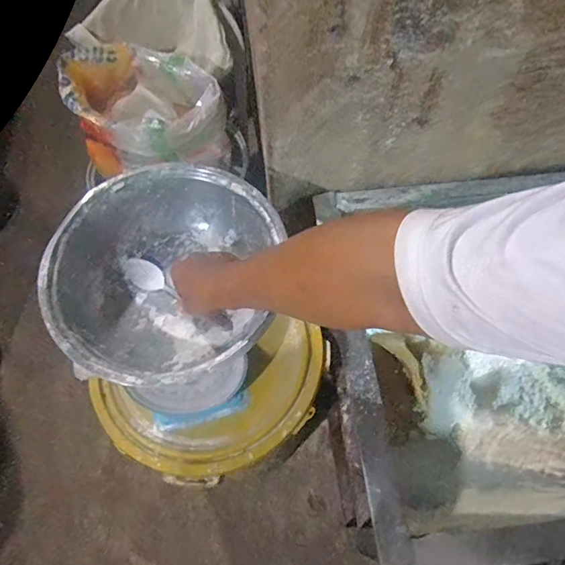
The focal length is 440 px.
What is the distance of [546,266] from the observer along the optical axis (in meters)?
0.24

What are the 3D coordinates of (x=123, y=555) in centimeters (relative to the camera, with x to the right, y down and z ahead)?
(-43.1, 74.1, 120.2)

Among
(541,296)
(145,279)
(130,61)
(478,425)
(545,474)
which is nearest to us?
(541,296)

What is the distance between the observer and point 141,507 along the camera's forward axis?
1266 millimetres

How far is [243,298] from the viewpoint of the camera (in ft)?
1.51

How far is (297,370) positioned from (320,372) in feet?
0.13

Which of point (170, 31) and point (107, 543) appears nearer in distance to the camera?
point (170, 31)

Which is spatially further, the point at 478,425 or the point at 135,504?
the point at 135,504

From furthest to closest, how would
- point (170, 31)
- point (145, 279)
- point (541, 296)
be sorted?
1. point (170, 31)
2. point (145, 279)
3. point (541, 296)

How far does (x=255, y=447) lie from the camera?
2.454 ft

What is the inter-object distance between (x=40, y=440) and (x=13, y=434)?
7.1cm

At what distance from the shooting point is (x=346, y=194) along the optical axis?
28.57 inches

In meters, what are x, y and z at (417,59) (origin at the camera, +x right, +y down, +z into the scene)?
(0.170, -0.282, 0.559)

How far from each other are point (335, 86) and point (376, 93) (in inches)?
2.43

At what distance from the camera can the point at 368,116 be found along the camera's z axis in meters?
0.61

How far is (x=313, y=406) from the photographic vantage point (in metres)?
0.77

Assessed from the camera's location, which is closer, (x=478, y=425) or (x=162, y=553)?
(x=478, y=425)

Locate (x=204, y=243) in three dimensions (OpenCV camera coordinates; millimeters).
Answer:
(-118, -60, 673)

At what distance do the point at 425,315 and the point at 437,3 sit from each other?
40.6 cm

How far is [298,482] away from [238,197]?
91.3 centimetres

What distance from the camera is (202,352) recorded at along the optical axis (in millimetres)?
588

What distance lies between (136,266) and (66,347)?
17.7cm

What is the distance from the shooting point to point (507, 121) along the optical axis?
65.9cm
